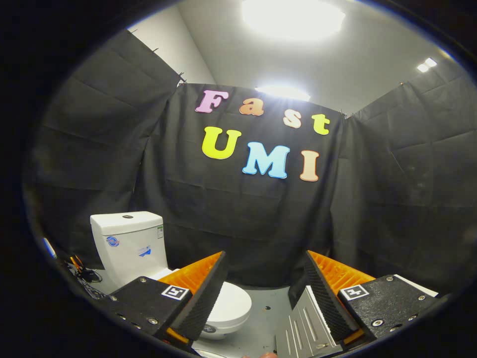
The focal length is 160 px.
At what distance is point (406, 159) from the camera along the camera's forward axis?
516 mm

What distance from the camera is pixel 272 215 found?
1.25m

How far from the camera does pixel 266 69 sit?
213.0cm

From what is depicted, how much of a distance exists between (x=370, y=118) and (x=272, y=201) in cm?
121.2

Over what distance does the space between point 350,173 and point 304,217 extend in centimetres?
57.0

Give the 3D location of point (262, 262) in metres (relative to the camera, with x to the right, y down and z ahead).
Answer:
(0.166, 0.823, 1.188)

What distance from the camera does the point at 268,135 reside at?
54.25 inches

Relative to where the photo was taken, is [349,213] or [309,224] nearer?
[349,213]

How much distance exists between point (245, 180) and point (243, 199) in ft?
0.59

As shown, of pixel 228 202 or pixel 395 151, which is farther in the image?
pixel 228 202

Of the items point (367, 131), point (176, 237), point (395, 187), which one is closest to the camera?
point (395, 187)

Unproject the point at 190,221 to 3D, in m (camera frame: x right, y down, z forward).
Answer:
(-0.417, 0.399, 1.282)

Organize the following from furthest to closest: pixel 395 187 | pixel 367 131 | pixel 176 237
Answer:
pixel 176 237, pixel 367 131, pixel 395 187

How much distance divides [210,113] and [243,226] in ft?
4.04

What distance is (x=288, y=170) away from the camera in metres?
1.30

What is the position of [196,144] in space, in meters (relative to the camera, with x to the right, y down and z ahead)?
(-0.387, -0.345, 1.382)

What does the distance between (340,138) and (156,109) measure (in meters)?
1.86

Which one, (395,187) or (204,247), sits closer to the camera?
(395,187)

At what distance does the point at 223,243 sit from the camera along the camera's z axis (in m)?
1.24

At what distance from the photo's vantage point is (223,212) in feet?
4.19

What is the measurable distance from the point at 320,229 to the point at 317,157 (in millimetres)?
735

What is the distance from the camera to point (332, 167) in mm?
1240

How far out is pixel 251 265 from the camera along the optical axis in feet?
3.90
